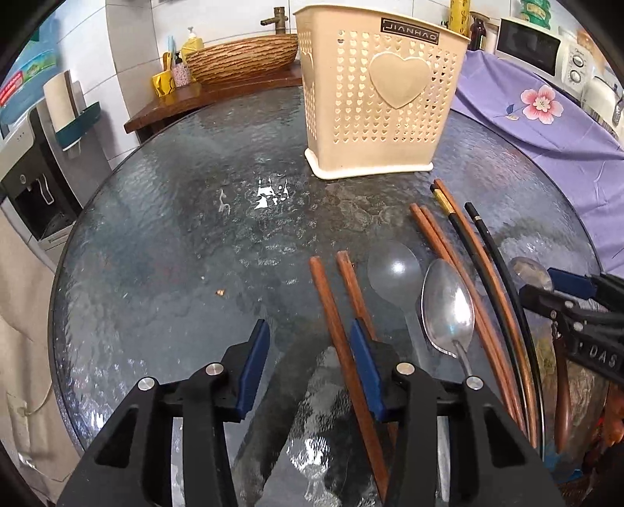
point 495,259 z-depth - 15.1 cm
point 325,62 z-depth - 12.1 cm
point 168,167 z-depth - 24.9 cm
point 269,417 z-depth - 10.2 cm
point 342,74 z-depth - 13.0 cm
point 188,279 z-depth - 15.1 cm
